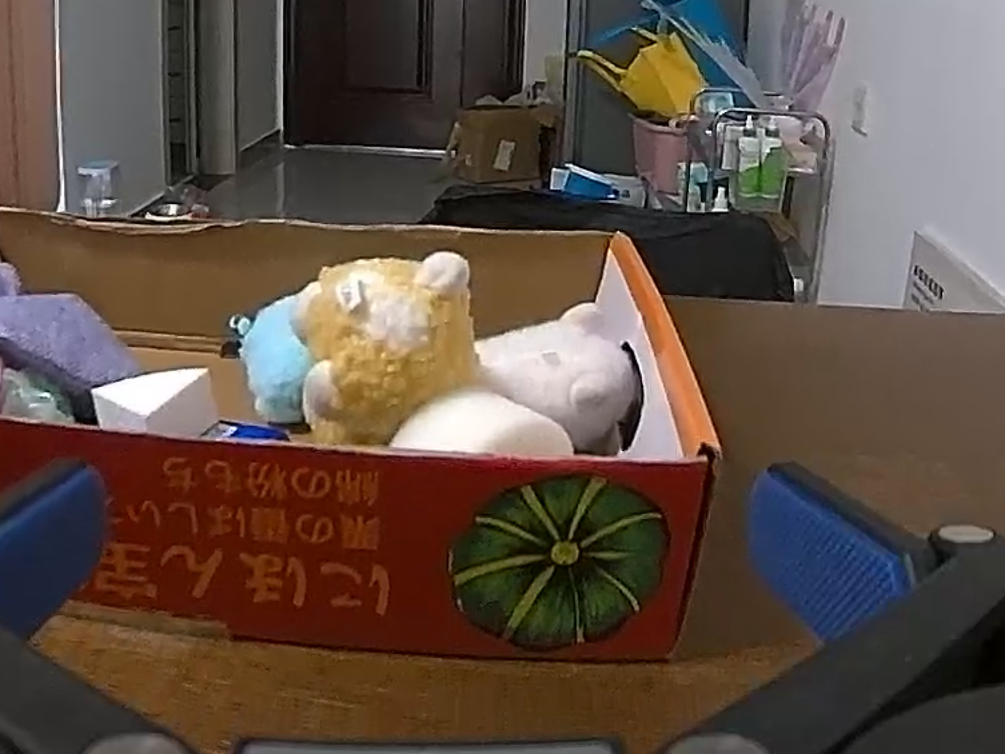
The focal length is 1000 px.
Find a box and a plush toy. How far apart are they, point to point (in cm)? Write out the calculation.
Box: pixel (268, 541), depth ≈ 25.7 cm
Plush toy: pixel (387, 330), depth ≈ 29.2 cm
Offset across the image ≈ 6.3 cm
Depth offset = 29.2 - 25.7 = 3.5 cm
Distance = √(offset across the image² + depth offset²) = √(6.3² + 3.5²) = 7.2 cm
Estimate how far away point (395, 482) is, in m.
0.249
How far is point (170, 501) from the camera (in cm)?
25.5
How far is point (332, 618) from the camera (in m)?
0.265
